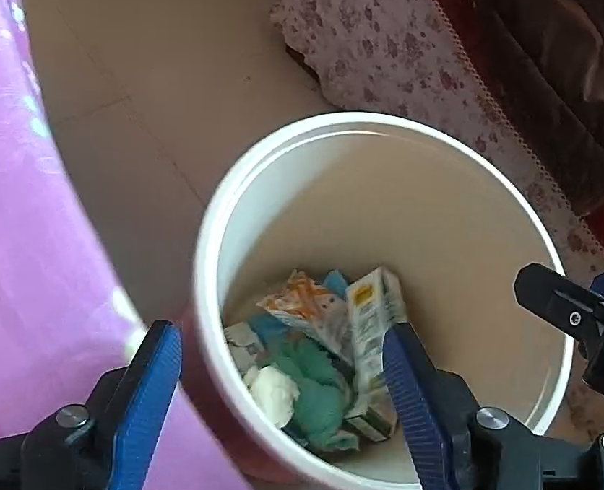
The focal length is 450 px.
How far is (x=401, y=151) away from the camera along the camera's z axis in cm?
33.4

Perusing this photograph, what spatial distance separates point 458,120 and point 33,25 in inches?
35.48

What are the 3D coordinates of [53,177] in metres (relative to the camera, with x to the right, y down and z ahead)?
(-0.092, -0.025, 0.146)

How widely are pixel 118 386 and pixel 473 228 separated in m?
0.33

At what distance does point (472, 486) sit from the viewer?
6.6 centimetres

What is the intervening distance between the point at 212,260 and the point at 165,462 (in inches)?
5.39

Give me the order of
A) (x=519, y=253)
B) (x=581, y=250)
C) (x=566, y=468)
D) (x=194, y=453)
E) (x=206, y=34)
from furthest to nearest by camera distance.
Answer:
1. (x=206, y=34)
2. (x=581, y=250)
3. (x=519, y=253)
4. (x=194, y=453)
5. (x=566, y=468)

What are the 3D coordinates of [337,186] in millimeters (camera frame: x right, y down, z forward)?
(29, -48, 363)

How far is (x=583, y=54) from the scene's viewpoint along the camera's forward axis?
0.36m

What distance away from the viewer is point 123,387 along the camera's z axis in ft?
0.29

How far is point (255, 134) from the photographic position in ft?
2.48

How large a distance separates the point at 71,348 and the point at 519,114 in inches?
18.63

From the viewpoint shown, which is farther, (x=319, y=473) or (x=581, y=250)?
(x=581, y=250)

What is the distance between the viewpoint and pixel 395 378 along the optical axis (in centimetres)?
10.7

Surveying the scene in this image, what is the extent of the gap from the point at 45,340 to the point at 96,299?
0.071 feet

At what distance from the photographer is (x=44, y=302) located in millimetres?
122

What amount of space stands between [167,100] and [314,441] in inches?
24.75

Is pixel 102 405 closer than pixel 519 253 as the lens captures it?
Yes

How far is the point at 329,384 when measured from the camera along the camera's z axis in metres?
0.41

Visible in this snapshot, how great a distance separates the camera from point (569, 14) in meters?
0.35

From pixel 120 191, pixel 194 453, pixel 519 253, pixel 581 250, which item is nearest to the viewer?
pixel 194 453

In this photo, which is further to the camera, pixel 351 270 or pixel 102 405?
pixel 351 270

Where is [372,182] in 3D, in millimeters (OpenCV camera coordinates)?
(58, -52, 363)
